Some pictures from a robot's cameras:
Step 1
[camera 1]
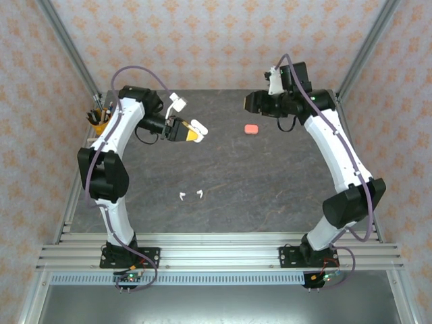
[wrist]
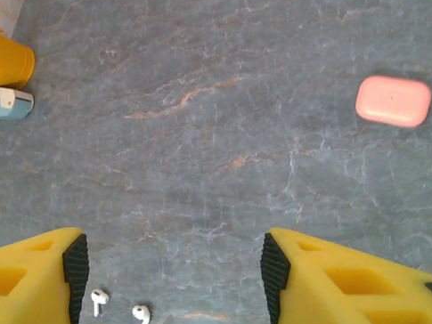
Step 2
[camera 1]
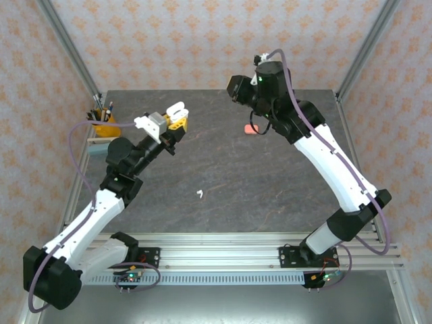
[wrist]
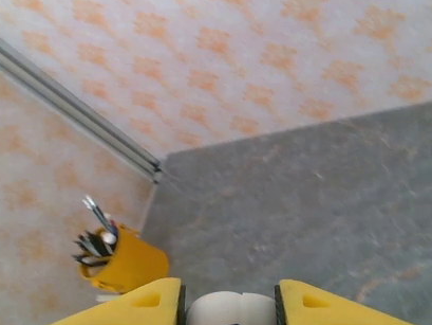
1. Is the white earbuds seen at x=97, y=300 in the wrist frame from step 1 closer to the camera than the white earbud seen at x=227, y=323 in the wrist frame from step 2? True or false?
False.
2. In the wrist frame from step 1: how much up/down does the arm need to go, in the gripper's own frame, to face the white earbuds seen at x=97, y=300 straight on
Down by 33.9 cm.
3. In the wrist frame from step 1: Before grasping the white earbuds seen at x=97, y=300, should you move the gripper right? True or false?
False.
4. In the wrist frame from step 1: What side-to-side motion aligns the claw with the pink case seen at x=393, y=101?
Right by 20.7 cm.
